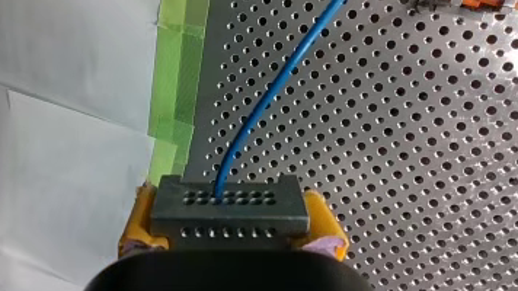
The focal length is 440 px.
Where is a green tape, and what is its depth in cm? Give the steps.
Pixel: (172, 143)
Edges: (156, 65), (198, 70)
Apparent size = √((198 - 156)² + (70 - 65)²) = 42 px
True size ≈ 4.5 cm
Distance from the camera = focal length · true size / apparent size = 440 · 4.5 / 42 = 47.1 cm
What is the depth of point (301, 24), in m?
0.415
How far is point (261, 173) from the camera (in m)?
0.469
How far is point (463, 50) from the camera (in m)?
0.389
